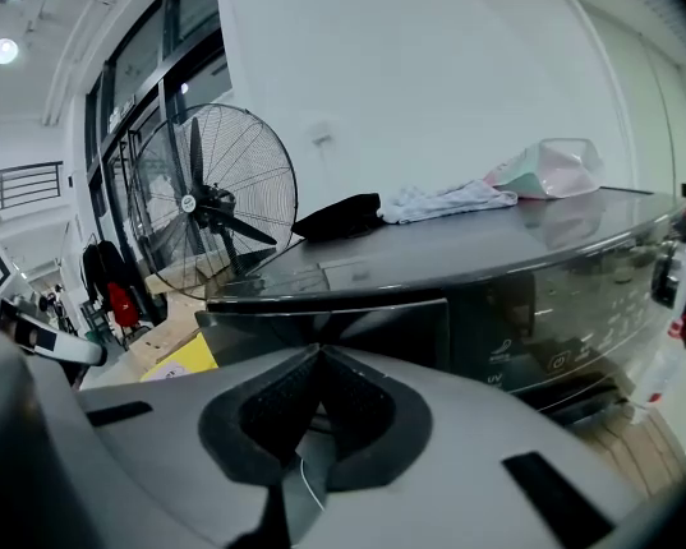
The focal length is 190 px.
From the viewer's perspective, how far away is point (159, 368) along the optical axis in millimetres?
477

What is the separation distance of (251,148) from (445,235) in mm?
739

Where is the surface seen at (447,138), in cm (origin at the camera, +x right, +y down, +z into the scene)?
(44.9, -54.5, 64.4)

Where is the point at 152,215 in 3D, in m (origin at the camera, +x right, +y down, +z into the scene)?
(-2.043, -0.610, 1.432)

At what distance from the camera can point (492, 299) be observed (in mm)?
92

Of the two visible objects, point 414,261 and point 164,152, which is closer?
point 414,261

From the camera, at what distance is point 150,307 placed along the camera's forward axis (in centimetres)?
197.0

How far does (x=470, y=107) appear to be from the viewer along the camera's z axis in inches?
22.45

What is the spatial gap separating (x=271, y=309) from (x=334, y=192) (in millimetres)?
794

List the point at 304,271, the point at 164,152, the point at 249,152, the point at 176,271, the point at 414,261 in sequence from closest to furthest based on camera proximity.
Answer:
the point at 414,261, the point at 304,271, the point at 249,152, the point at 176,271, the point at 164,152

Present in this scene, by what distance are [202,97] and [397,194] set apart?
2009 mm

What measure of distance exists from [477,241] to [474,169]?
0.808 metres

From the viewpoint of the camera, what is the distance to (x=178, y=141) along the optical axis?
3.623 feet

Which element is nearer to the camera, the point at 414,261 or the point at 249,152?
the point at 414,261

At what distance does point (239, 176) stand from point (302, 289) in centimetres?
72.9

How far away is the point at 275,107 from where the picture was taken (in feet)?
2.297

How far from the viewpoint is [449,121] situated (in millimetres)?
615

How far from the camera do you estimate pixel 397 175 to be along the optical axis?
0.741 m

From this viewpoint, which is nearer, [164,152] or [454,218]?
[454,218]

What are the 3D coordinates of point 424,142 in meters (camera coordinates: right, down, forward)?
(0.352, -0.533, 0.669)

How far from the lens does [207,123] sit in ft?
1.657

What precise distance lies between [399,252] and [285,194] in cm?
59.1

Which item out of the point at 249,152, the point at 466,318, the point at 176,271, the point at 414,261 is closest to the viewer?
the point at 466,318
